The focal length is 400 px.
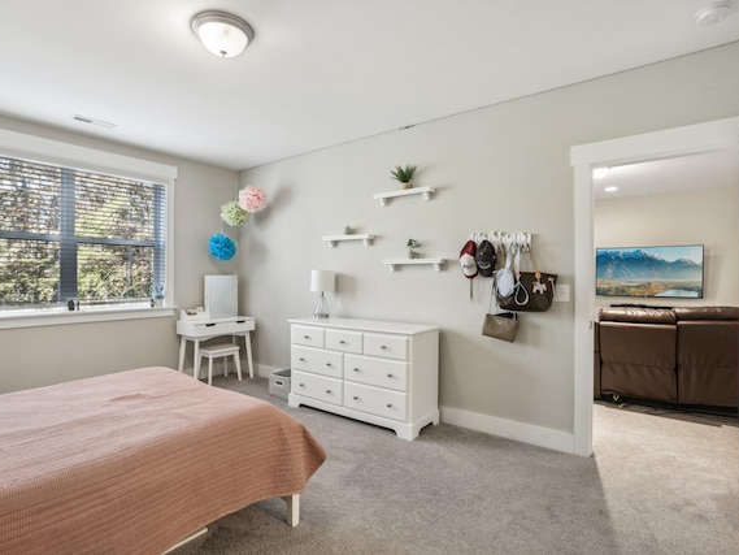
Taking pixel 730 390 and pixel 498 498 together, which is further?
pixel 730 390

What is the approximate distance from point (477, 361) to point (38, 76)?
3.65 meters

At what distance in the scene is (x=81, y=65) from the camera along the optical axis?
7.94ft

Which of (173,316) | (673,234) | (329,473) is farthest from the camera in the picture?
(673,234)

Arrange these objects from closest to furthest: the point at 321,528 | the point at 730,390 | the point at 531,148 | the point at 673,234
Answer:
the point at 321,528, the point at 531,148, the point at 730,390, the point at 673,234

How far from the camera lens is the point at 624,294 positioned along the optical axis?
6.24m

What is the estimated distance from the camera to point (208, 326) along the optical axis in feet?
13.7

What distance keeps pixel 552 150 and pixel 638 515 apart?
2244mm

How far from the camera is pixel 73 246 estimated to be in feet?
11.8

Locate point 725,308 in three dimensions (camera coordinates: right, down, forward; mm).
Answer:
(3127, 275, 3686)

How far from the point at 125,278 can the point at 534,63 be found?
4.02 m

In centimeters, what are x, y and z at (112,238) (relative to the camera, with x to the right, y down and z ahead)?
(-255, -39, 389)

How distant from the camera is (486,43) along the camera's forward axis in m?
2.31

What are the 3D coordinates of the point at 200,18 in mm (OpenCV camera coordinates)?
(-849, -1295, 1988)

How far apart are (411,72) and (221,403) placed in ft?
7.48

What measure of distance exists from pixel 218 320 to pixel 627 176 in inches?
198

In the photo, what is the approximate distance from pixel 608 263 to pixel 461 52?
5154 millimetres

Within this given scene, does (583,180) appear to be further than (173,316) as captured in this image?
No

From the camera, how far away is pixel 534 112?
296 cm

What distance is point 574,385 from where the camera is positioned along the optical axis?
9.18ft

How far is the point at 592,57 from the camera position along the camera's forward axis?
248 cm

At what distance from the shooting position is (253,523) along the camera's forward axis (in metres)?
1.95

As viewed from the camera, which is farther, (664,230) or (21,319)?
(664,230)
